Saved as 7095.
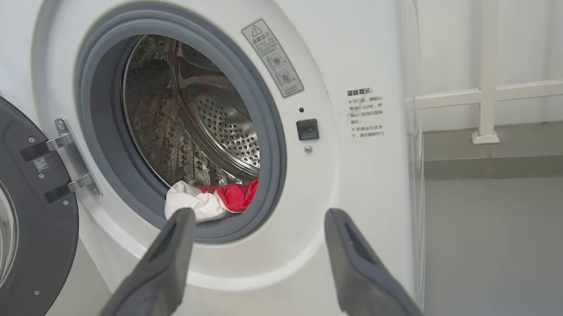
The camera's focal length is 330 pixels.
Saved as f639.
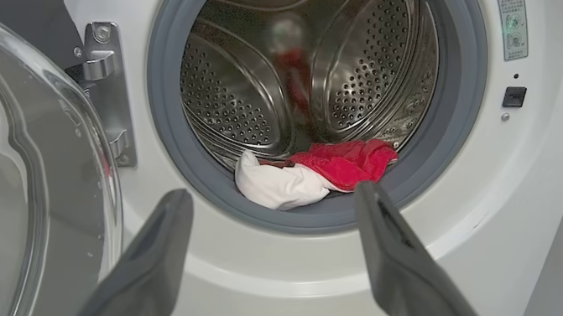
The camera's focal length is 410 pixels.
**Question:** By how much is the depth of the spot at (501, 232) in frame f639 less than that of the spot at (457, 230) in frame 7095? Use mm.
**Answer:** 382mm

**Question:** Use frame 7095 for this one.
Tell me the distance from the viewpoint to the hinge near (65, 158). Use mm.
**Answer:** 484mm

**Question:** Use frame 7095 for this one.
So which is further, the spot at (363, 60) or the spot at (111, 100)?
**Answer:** The spot at (111, 100)

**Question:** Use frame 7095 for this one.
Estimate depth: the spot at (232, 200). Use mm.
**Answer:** 478mm

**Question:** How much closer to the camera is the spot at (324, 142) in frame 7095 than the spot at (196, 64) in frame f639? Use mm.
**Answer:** 308mm

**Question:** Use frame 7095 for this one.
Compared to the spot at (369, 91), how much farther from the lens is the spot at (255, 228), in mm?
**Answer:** 139mm

